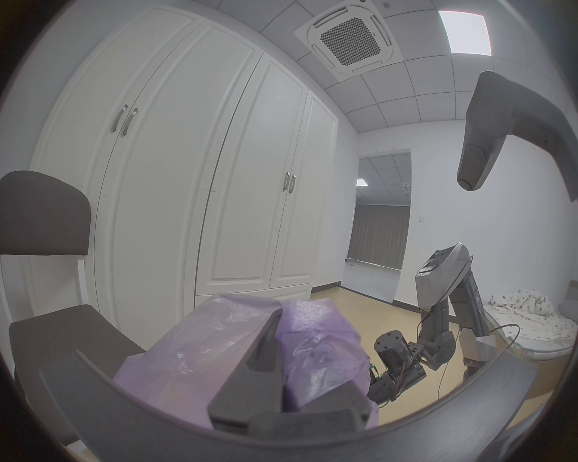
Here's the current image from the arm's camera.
| range to point x=346, y=99 | 6.0 ft |
| point x=278, y=255 depth value | 2.8 ft |
| d(point x=403, y=235, point x=325, y=128) | 16.3 ft |
